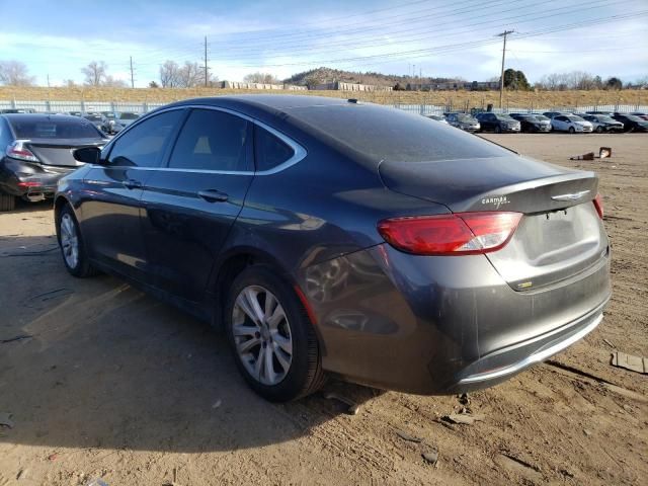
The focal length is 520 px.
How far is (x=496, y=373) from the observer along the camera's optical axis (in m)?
2.35

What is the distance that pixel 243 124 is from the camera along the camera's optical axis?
329 centimetres

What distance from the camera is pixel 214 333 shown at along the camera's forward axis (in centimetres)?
395

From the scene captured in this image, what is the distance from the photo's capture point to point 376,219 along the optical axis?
2344 mm

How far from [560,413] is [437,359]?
1.08 meters

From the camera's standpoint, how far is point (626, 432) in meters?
2.67

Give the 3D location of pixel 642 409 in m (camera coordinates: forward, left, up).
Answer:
(2.87, -1.75, -0.91)

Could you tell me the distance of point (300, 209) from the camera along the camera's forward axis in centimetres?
267

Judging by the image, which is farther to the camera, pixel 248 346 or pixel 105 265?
pixel 105 265

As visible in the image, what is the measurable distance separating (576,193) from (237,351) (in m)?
2.10

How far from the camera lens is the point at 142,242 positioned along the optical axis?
3.93 m

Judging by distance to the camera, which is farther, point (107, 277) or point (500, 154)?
point (107, 277)

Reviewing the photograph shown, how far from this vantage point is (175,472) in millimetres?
2459

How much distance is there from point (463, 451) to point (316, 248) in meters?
1.23

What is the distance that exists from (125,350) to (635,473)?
10.2 ft

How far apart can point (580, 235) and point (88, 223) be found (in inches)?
159

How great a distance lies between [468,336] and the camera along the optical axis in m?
2.25

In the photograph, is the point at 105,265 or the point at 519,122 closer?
the point at 105,265

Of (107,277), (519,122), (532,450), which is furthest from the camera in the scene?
(519,122)

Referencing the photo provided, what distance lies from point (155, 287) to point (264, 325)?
130 cm

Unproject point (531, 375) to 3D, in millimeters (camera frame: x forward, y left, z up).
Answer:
(3258, -1290, -823)

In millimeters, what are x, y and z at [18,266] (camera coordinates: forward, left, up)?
(5594, 3266, -255)

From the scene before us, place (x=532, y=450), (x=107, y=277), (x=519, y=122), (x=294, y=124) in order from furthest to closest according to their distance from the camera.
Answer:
(x=519, y=122), (x=107, y=277), (x=294, y=124), (x=532, y=450)
